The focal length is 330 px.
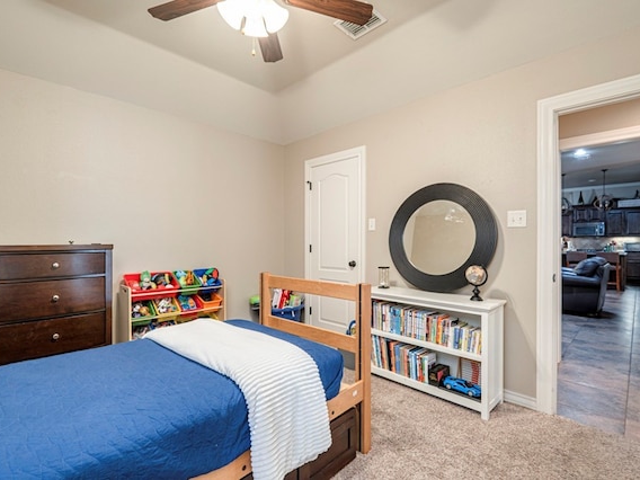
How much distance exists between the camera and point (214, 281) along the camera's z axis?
3.31 metres

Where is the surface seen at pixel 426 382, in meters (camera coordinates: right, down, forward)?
(0.81, 1.09, 2.52)

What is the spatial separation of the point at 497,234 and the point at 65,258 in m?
3.13

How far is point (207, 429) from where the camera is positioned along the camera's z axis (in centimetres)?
108

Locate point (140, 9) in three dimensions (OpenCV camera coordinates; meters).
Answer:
(-1.25, -1.59, 2.27)

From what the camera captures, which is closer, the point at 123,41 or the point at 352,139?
the point at 123,41

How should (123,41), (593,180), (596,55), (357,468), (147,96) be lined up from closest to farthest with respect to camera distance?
(357,468) → (596,55) → (123,41) → (147,96) → (593,180)

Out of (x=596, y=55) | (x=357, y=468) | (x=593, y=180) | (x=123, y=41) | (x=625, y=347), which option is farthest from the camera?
(x=593, y=180)

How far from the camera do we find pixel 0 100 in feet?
7.95

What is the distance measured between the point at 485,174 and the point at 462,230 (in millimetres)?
465

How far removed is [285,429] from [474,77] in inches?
108

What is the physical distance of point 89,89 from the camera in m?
2.77

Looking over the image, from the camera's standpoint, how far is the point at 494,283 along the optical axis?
2518 millimetres

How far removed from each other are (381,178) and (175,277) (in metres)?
2.22

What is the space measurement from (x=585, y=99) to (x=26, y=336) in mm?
3946

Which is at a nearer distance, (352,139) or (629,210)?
(352,139)

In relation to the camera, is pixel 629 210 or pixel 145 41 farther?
pixel 629 210

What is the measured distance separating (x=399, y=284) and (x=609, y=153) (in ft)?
16.5

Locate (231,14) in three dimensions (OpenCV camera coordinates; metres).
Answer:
(-0.47, -1.20, 1.74)

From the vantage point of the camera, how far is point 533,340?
2.33 metres

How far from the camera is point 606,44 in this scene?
2.05 metres

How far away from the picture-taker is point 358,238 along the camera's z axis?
347 cm

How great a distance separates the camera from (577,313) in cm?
525
